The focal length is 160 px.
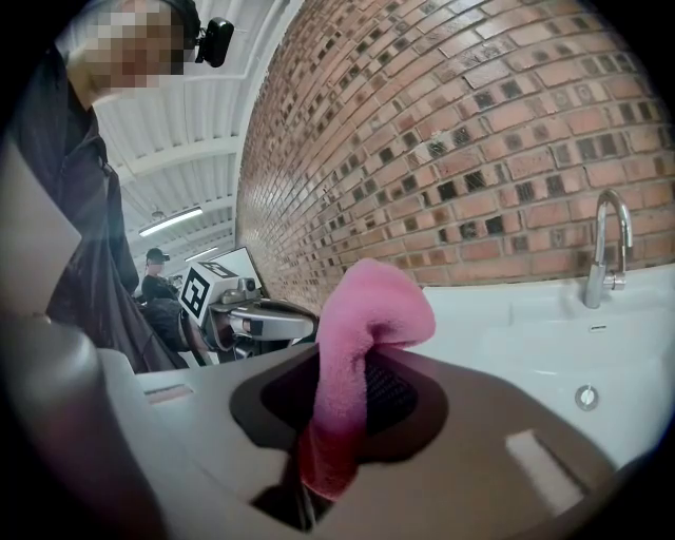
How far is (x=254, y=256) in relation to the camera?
280.0 cm

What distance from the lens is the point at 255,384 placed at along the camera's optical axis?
49 millimetres

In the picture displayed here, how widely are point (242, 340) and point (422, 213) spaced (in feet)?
1.777

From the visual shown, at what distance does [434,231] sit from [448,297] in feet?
0.706

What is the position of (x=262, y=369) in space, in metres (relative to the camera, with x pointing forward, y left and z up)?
(0.061, 0.036, -0.048)

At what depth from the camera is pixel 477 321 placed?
325mm

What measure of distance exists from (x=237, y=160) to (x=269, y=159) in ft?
3.997

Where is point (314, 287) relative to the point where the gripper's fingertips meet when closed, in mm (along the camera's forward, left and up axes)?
(1133, 189, -125)

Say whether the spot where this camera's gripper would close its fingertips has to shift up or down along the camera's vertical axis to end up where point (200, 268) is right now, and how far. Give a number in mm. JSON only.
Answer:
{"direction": "up", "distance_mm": 48}

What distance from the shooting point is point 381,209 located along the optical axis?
0.552 meters

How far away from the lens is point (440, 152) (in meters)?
0.335

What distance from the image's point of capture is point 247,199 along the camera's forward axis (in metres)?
1.885

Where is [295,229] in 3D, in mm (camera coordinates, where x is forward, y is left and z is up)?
(1105, 315, 256)

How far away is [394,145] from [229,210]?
4.624m

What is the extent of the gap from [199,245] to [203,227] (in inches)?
34.19

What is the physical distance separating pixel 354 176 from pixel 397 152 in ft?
0.644

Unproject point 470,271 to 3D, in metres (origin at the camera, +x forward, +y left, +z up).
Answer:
(0.394, -0.391, -0.020)

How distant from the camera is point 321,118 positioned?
0.561 m

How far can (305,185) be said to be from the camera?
0.832m

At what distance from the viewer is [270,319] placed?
6.71 inches

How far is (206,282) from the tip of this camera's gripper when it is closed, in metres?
0.173

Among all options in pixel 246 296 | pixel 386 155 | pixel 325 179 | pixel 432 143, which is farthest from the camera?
pixel 325 179

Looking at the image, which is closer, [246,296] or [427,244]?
[246,296]

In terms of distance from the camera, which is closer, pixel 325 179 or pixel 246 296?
pixel 246 296

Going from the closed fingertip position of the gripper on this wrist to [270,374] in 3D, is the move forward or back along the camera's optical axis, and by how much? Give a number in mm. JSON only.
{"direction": "back", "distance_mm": 48}

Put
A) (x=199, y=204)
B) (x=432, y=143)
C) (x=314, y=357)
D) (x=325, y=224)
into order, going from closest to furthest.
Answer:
(x=314, y=357) → (x=432, y=143) → (x=325, y=224) → (x=199, y=204)

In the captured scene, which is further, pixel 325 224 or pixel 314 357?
pixel 325 224
